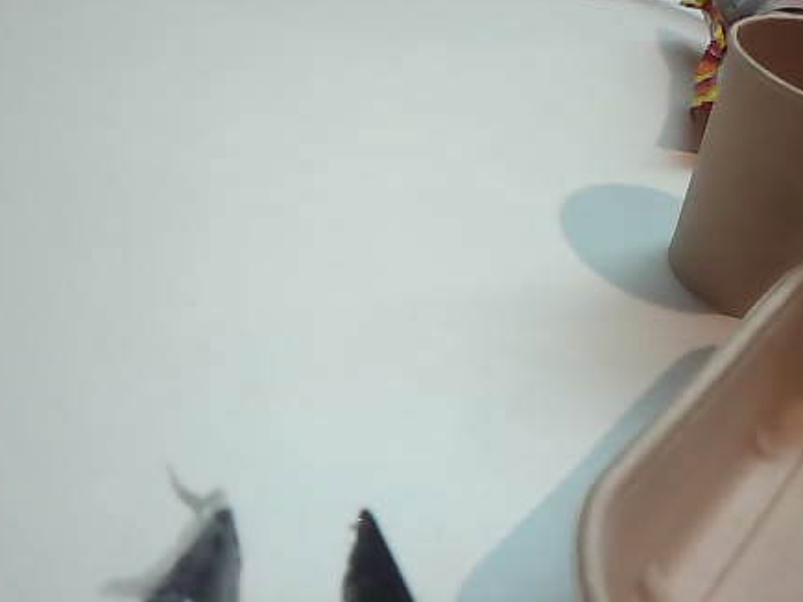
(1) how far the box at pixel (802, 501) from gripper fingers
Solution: My estimate: 8.4 inches.
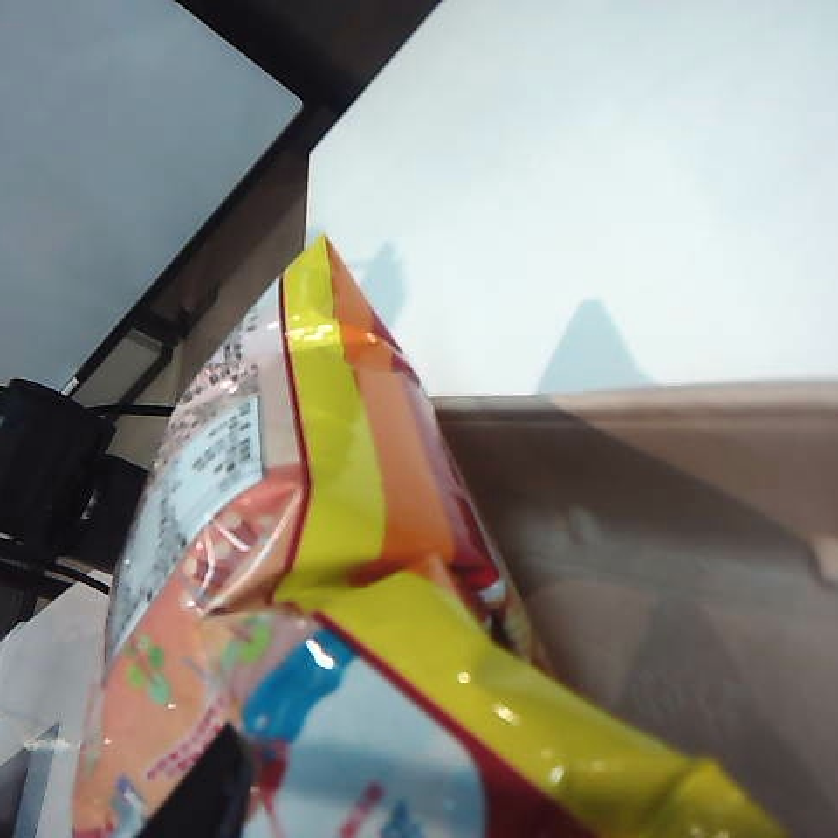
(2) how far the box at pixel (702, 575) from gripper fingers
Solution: My estimate: 5.2 inches.
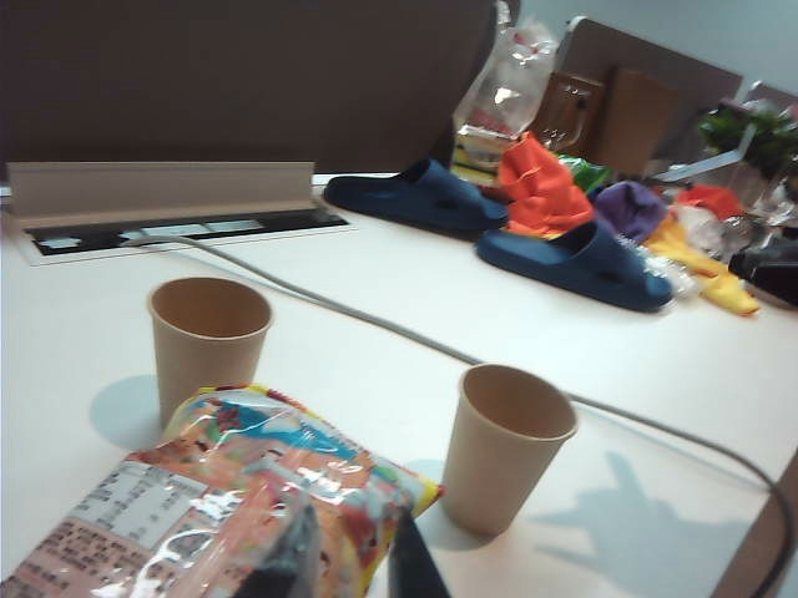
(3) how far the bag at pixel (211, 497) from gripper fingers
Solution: My estimate: 5.6 inches.
